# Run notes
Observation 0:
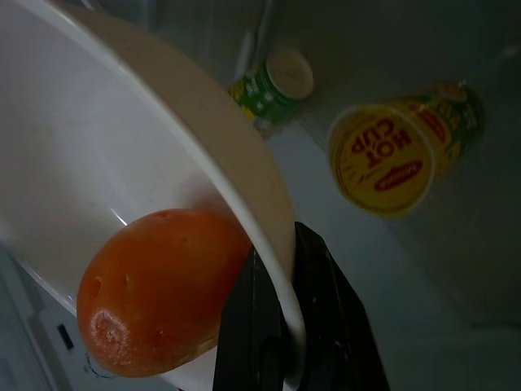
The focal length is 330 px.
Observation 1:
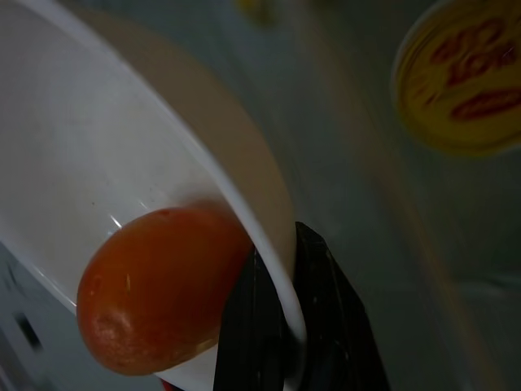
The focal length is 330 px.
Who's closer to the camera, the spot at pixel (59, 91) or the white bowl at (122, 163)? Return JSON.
{"answer": "spot at pixel (59, 91)"}
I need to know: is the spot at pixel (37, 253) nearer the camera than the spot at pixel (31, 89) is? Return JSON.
{"answer": false}
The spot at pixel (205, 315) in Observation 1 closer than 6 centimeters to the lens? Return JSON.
{"answer": false}
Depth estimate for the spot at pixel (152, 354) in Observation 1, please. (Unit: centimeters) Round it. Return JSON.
{"answer_cm": 9}
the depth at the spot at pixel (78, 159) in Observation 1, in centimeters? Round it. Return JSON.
{"answer_cm": 16}
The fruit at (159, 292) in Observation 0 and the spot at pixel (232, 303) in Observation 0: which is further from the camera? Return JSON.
{"answer": "fruit at (159, 292) in Observation 0"}
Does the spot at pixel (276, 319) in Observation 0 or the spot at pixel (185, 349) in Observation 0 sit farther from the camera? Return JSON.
{"answer": "spot at pixel (185, 349) in Observation 0"}
